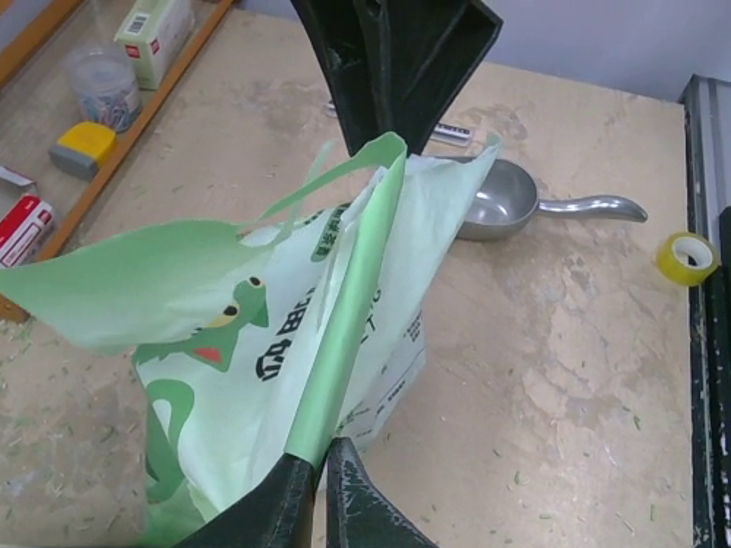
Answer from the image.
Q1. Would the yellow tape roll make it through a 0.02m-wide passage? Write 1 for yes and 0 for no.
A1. 0

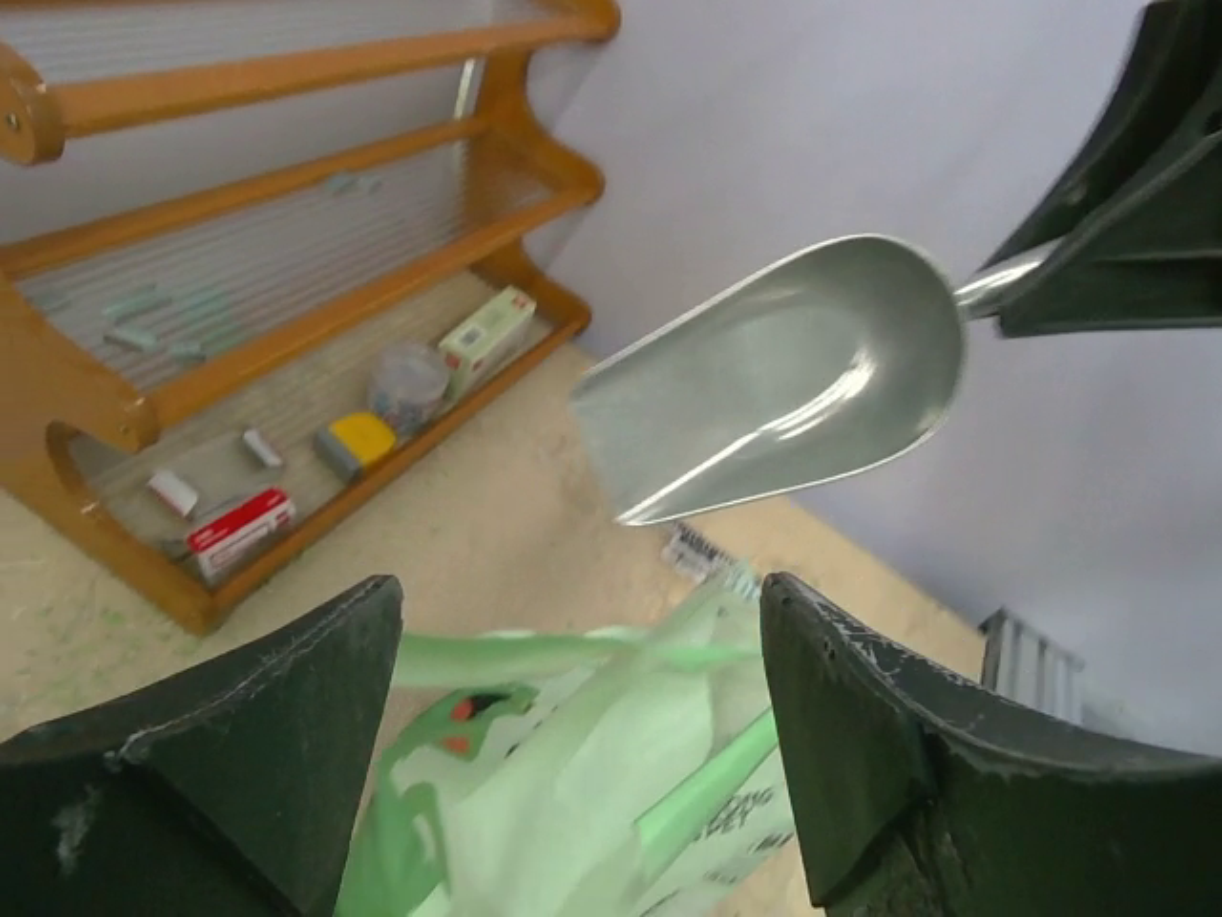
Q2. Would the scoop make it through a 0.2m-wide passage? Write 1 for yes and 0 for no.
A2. 1

